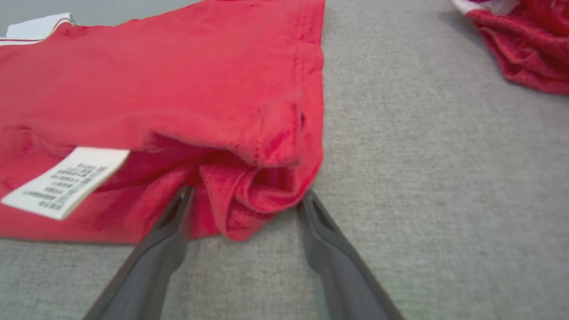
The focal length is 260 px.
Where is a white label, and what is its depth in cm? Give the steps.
Pixel: (49, 196)
Edges: (28, 211), (119, 149)
Size in pixels = sqrt((119 - 28)**2 + (211 - 149)**2) = 110 px
Real size ~ 3.4 cm
Depth = focal length * real size / size in pixels = 260 * 3.4 / 110 = 8.0 cm
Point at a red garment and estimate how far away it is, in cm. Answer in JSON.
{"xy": [186, 87], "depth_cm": 16.3}
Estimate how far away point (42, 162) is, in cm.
12.9
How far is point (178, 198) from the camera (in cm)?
9.7
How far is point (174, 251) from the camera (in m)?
0.08
